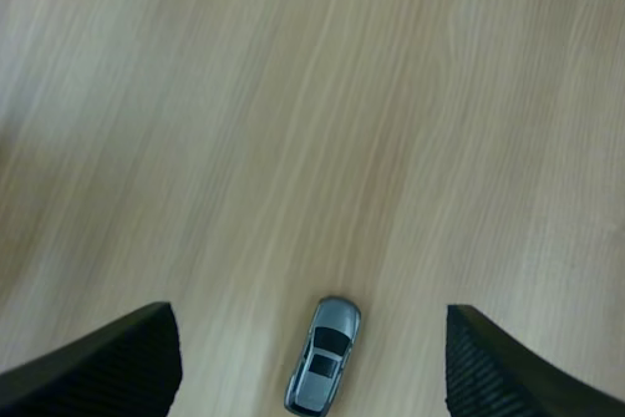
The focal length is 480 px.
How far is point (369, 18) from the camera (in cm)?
31.6
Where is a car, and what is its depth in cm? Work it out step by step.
Pixel: (315, 379)
Opposite edges: (302, 416), (344, 299)
Apparent span = sqrt((344 - 302)^2 + (416 - 299)^2) = 124 px
True span ≈ 6.6 cm
Distance = focal length * true span / apparent span = 480 * 6.6 / 124 = 25.5 cm
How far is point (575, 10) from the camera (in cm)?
32.8
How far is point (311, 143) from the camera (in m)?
0.30
